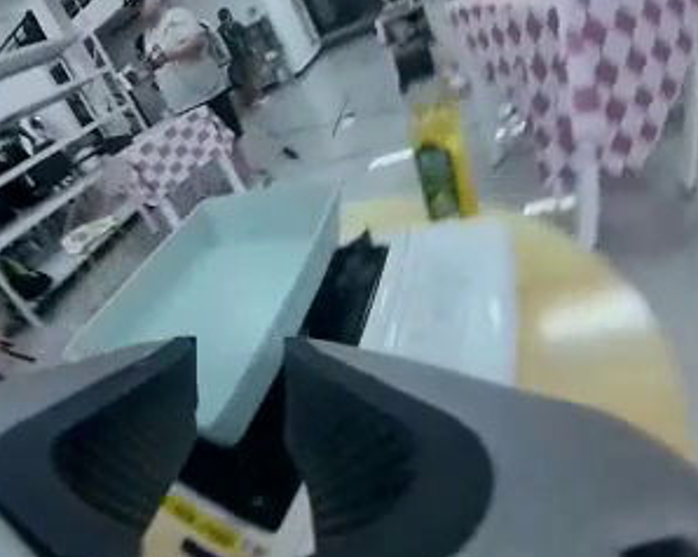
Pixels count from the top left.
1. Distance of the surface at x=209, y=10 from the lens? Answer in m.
The surface at x=209, y=10 appears at a camera distance of 4.16 m.
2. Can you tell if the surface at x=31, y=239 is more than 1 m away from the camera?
Yes.
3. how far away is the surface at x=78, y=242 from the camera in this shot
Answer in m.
In this image, the depth of the surface at x=78, y=242 is roughly 1.60 m.
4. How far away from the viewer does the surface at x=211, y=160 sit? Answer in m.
Relative to the camera, the surface at x=211, y=160 sits at a depth of 1.90 m.
